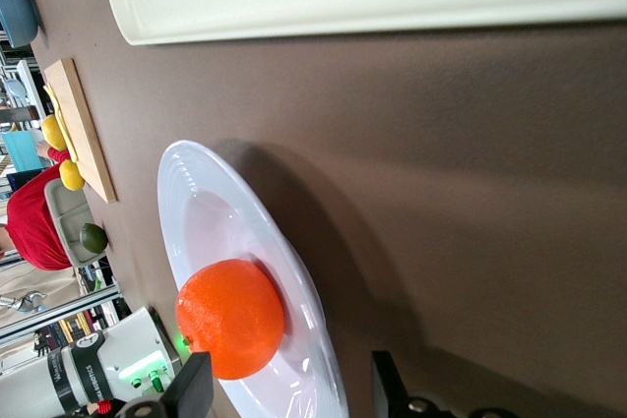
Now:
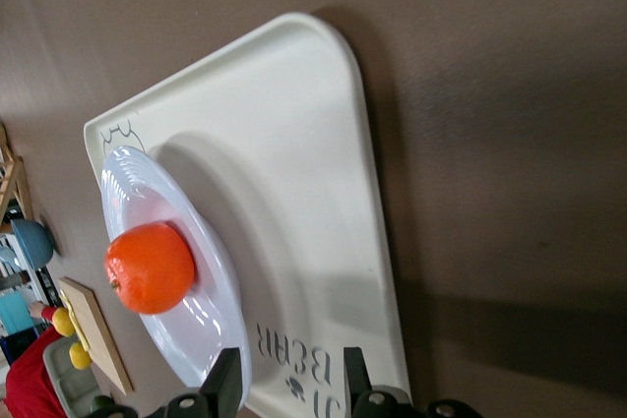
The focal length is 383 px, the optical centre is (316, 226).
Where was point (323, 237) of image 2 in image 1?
out of view
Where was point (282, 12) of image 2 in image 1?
out of view
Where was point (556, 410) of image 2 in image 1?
out of view
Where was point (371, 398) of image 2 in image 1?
on the gripper
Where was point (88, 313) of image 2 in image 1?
[69, 96]
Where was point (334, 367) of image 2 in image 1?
out of view
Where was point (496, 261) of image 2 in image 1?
out of view
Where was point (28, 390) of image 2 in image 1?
[28, 221]
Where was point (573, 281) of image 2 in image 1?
out of view
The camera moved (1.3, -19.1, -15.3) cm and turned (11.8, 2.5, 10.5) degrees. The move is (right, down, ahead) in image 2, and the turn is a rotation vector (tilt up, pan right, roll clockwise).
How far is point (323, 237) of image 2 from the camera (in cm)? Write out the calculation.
Same point in image 1: out of view, so can't triangulate
Depth ~ 20.0 cm
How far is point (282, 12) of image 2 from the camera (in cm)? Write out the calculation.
Same point in image 1: out of view, so can't triangulate
Depth ~ 17.5 cm
